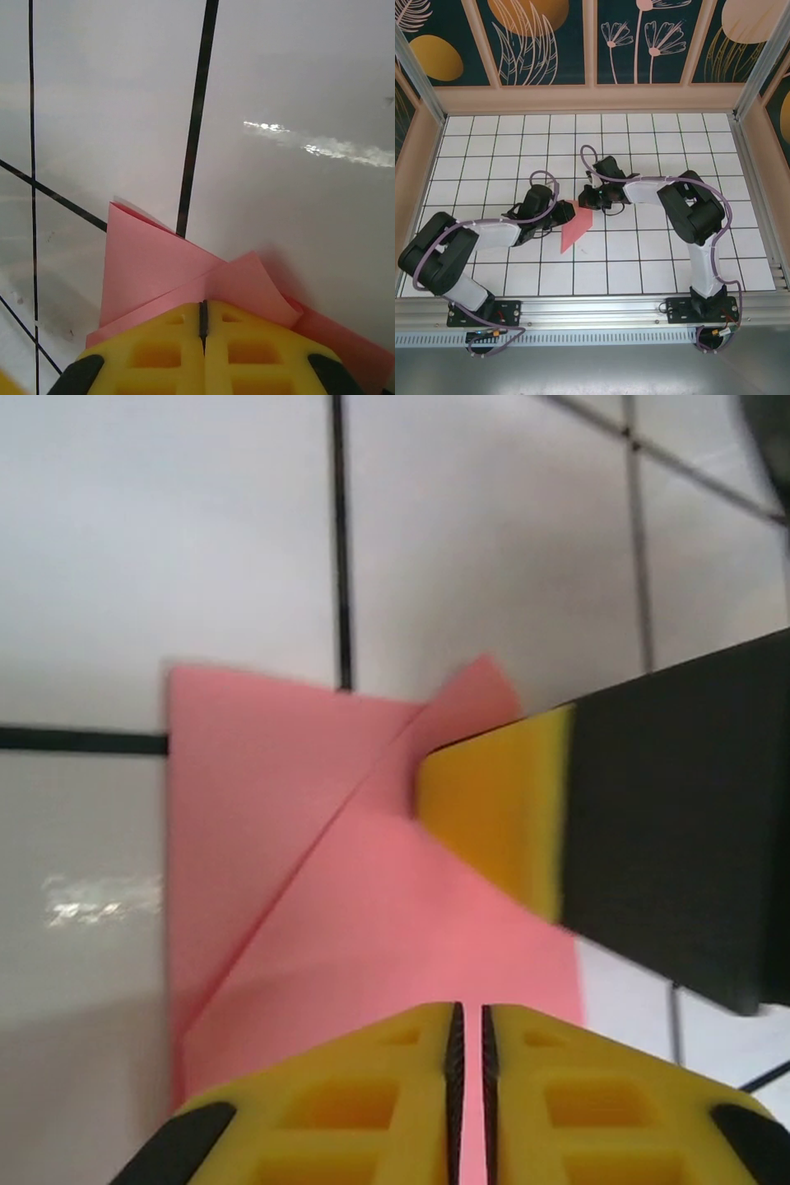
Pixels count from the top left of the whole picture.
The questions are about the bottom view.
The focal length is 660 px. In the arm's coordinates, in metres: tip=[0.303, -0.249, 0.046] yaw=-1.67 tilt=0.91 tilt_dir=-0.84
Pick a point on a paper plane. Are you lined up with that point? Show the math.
Paper plane: at (354, 890)
Spot straight below the gripper: (347, 1004)
Offset right in the picture ≈ 0.000 m
Offset up in the picture ≈ 0.021 m
Picture right, in the arm's axes = (cos(yaw), sin(yaw)) = (cos(-1.67), sin(-1.67)) = (-0.099, -0.995)
Picture up, in the arm's axes = (-sin(yaw), cos(yaw)) = (0.995, -0.099)
Move = offset right × picture right + offset up × picture up = 0.000 × (-0.099, -0.995) + 0.021 × (0.995, -0.099) = (0.021, -0.002) m
New position = tip + move = (0.303, -0.249) + (0.021, -0.002) = (0.324, -0.251) m
Distance to move = √(0.021² + (-0.002)²) = 0.021 m
Lined up (within 0.02 m)? 0.021 ≥ 0.02, so no
